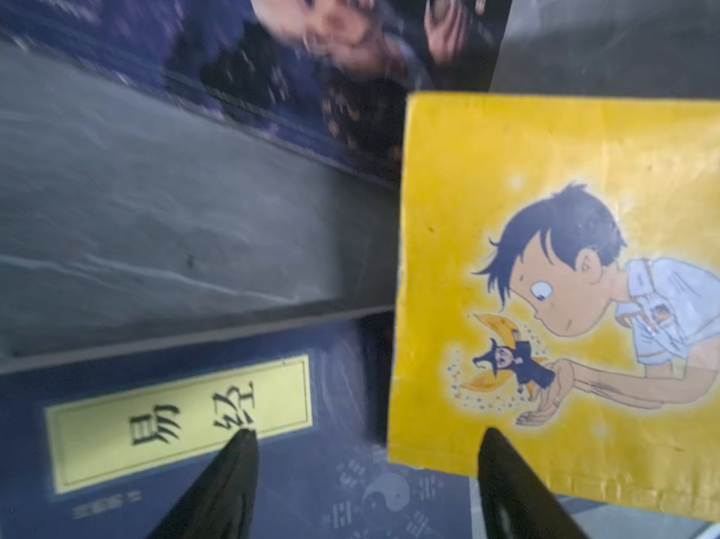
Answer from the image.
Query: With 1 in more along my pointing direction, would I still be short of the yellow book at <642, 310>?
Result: Yes
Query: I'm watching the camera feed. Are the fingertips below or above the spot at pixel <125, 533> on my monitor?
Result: Above
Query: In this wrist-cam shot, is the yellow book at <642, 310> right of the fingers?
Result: Yes
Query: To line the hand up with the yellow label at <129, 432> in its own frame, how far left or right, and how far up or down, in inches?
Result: Left: 3.5 in / down: 1.3 in
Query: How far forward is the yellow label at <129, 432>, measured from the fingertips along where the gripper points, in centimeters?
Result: 3.2 cm
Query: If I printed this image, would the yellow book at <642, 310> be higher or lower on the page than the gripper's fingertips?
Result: Higher
